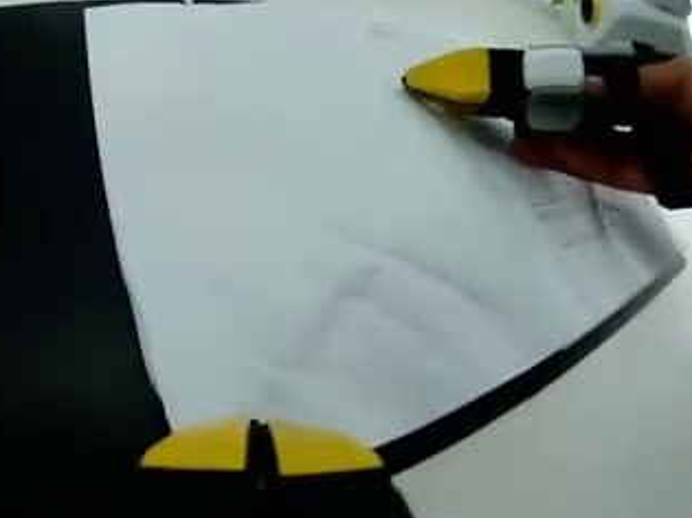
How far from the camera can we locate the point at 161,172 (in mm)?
171

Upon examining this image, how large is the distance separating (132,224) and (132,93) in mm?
86

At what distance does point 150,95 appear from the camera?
0.199 m

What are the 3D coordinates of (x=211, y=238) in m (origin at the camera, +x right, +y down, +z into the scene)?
(-0.047, -0.007, 0.159)

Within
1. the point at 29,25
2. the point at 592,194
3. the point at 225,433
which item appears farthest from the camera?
the point at 592,194

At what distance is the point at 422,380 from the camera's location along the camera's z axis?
0.501 ft

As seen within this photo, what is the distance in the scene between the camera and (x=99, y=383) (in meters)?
0.116

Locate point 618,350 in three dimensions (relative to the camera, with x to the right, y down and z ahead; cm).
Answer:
(14.4, 5.0, 20.9)

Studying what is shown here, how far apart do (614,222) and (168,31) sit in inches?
12.07

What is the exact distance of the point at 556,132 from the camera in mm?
230

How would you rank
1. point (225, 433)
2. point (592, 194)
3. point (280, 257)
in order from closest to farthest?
1. point (225, 433)
2. point (280, 257)
3. point (592, 194)

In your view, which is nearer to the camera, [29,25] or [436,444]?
[436,444]

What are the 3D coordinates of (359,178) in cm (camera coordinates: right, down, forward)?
(0.6, -3.6, 20.6)

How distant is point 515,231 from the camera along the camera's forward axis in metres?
0.219

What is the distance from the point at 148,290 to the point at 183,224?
0.103 ft

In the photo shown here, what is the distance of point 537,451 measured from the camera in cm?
15.7

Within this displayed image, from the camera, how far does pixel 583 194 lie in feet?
0.890

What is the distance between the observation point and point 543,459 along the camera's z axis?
155mm

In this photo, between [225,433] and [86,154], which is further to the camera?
[86,154]

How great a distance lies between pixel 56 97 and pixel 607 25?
30.0 centimetres

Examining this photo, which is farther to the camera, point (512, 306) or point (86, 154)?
point (512, 306)

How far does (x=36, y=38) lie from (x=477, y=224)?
26.3cm

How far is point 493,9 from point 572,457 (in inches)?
24.30
